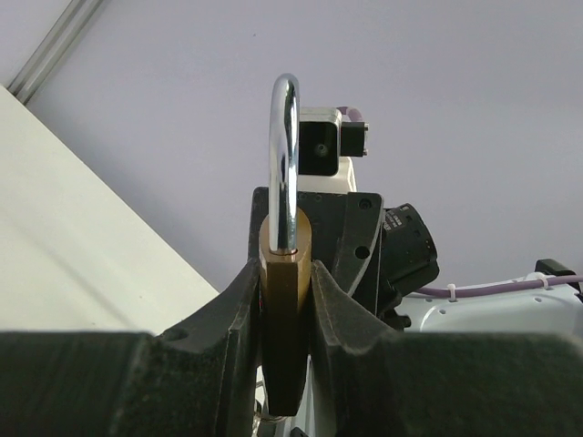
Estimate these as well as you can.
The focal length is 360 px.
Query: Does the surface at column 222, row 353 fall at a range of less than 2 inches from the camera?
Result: No
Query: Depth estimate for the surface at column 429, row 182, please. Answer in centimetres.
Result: Around 64.4 centimetres
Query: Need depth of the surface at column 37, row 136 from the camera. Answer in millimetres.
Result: Around 591 millimetres
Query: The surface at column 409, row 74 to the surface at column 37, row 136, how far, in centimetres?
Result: Around 64.2 centimetres
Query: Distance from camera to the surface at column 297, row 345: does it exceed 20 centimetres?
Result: No
